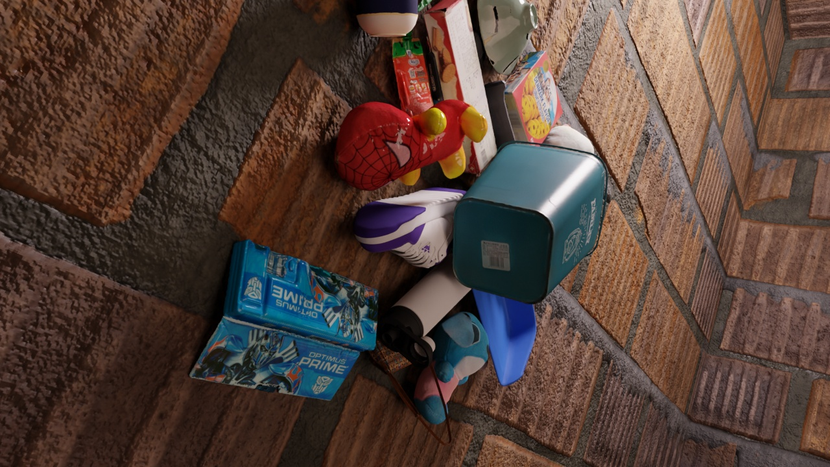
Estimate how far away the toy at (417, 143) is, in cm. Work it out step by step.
Endpoints: (335, 142), (484, 136)
Physical size ≈ 20.2 cm
Apparent size = √((484 − 335)² + (142 − 136)²) = 149 px
Focal length ≈ 600 px
Depth = focal length × physical size / apparent size = 600 × 20.2 / 149 = 81.3 cm
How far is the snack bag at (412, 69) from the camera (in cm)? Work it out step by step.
Endpoints: (405, 36), (419, 113)
Physical size ≈ 11.6 cm
Apparent size = √((419 − 405)² + (113 − 36)²) = 78 px
Depth = focal length × physical size / apparent size = 600 × 11.6 / 78 = 89.2 cm
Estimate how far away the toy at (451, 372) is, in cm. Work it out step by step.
Endpoints: (479, 320), (415, 407)
Physical size ≈ 18.1 cm
Apparent size = √((479 − 415)² + (407 − 320)²) = 108 px
Depth = focal length × physical size / apparent size = 600 × 18.1 / 108 = 100.6 cm
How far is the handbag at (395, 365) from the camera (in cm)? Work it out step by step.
Endpoints: (377, 340), (452, 441)
Physical size ≈ 18.8 cm
Apparent size = √((452 − 377)² + (441 − 340)²) = 126 px
Depth = focal length × physical size / apparent size = 600 × 18.8 / 126 = 89.5 cm
